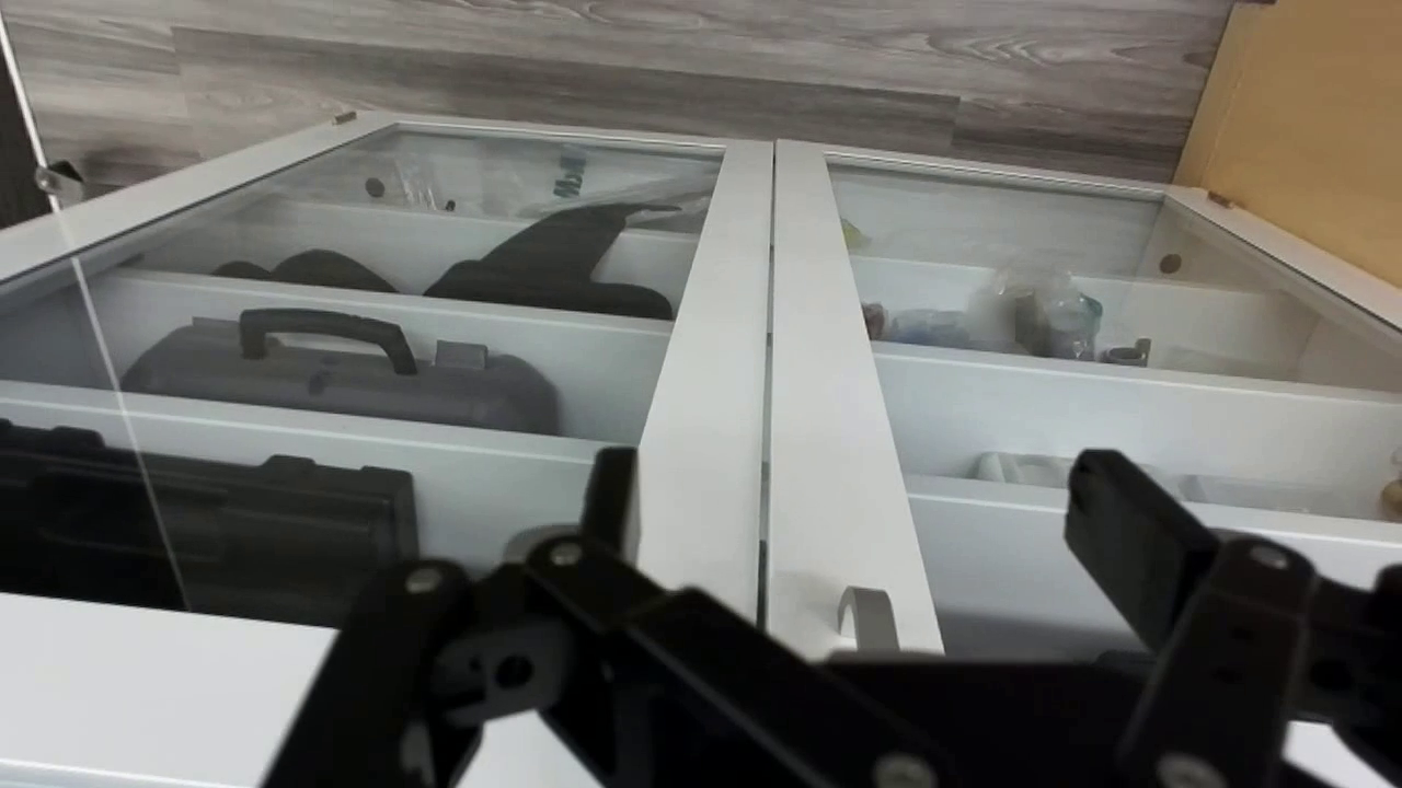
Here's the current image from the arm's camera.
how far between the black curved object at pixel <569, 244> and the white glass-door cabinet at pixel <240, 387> 39.9 cm.
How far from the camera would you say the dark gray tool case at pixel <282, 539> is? 46.9 cm.
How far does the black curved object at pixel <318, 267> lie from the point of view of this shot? 86.7 cm.
